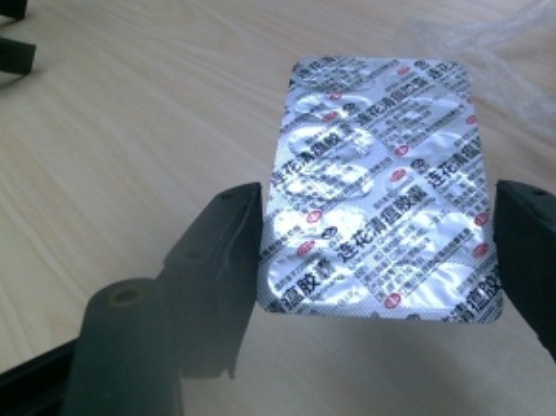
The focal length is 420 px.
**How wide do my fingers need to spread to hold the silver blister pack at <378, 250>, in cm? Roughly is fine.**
approximately 5 cm

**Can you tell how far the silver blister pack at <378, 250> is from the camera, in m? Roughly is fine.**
approximately 0.09 m

